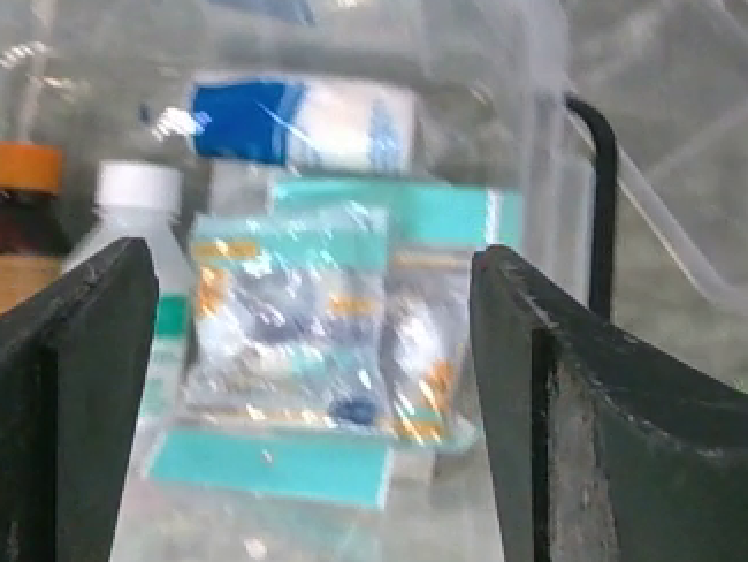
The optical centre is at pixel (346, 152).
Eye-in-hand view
Q: If the gripper had to move its fingertip point to the white bottle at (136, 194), what x, y, z displacement in centimeters along the camera axes (x right, y down, z forward) would that be?
A: (-6.9, -0.2, 16.3)
